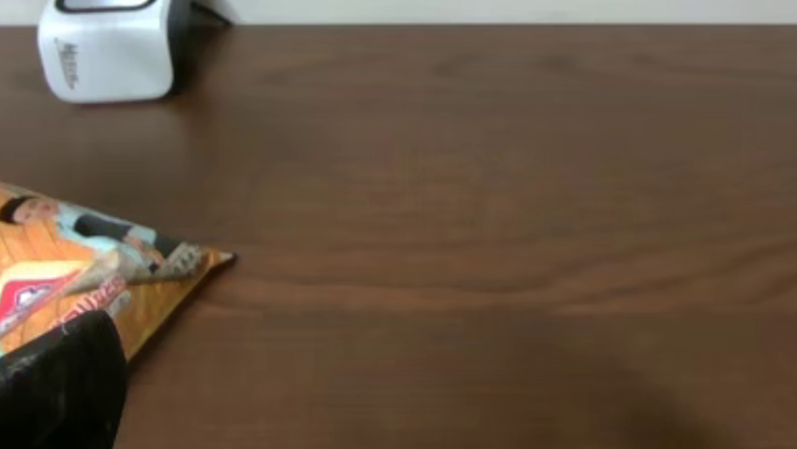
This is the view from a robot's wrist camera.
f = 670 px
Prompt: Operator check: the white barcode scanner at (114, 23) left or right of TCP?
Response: Left

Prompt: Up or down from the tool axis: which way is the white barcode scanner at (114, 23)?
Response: Down

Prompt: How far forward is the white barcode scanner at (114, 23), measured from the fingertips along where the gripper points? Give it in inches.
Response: 14.7 inches

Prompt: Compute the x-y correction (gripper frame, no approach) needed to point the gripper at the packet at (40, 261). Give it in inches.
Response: 7.0 inches left / 3.9 inches down

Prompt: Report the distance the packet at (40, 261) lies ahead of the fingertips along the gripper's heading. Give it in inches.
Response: 6.3 inches

